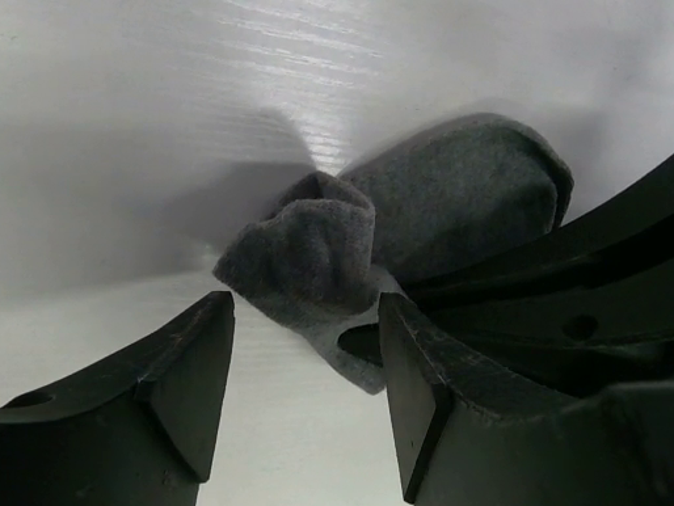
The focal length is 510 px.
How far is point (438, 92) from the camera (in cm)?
16.5
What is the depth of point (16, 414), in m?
0.061
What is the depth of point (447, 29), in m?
0.154
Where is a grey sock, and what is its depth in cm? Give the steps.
Pixel: (471, 189)
Edge pixels: (292, 328), (511, 121)
Apparent size = sqrt((511 - 292)^2 + (328 - 121)^2) = 301 px
Physical size: about 10.5 cm
Depth = focal length * physical size / apparent size = 510 * 10.5 / 301 = 17.8 cm
